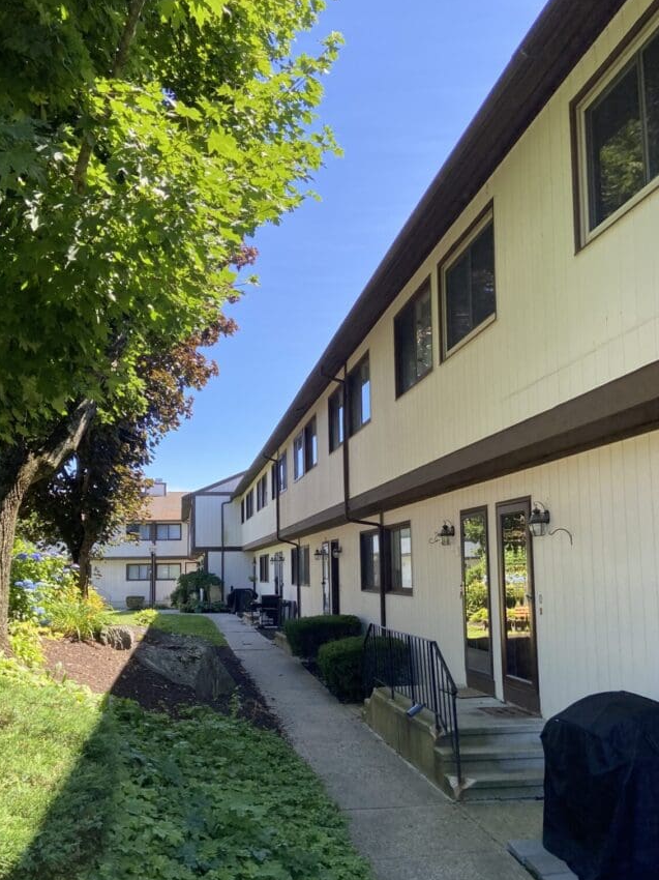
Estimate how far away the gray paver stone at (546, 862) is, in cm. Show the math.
Opposite edges: (531, 846), (567, 872)
True size ≈ 28.5 cm
Apparent size = √((567 - 531)² + (872 - 846)²) = 44 px
Focal length ≈ 680 px
Distance = focal length · true size / apparent size = 680 · 28.5 / 44 = 440.5 cm
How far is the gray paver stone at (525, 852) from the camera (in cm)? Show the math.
Opposite edges: (511, 855), (540, 840)
True size ≈ 21.7 cm
Apparent size = √((540 - 511)² + (855 - 840)²) = 33 px
Distance = focal length · true size / apparent size = 680 · 21.7 / 33 = 447.2 cm
